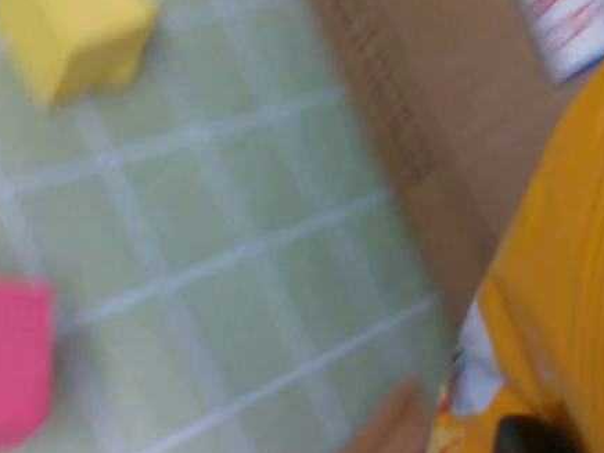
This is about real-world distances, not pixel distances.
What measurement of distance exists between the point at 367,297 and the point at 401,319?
17 mm

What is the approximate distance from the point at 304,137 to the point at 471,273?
0.281 feet

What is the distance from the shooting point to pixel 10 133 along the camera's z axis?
268 millimetres

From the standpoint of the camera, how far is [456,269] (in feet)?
1.12

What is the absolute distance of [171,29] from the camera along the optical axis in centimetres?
31.4

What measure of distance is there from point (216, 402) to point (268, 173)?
89mm

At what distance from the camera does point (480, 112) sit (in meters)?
0.32

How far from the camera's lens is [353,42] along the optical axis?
35.1 centimetres

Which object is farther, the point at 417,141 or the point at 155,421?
the point at 417,141

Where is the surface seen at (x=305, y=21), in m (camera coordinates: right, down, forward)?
(0.001, -0.084, 0.350)

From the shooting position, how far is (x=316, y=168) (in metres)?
0.33

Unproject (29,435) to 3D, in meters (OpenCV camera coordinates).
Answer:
(-0.072, 0.056, 0.221)

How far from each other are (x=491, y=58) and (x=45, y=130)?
0.526 ft

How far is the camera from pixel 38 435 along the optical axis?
0.24m

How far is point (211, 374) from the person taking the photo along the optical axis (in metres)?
0.28

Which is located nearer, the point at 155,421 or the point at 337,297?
the point at 155,421

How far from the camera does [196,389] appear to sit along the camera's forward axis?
272 millimetres

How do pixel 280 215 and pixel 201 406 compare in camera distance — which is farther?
pixel 280 215

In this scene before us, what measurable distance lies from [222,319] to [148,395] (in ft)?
0.12

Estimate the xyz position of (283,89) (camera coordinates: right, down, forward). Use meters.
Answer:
(-0.007, -0.054, 0.333)

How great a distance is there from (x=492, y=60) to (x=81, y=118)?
14.9 centimetres
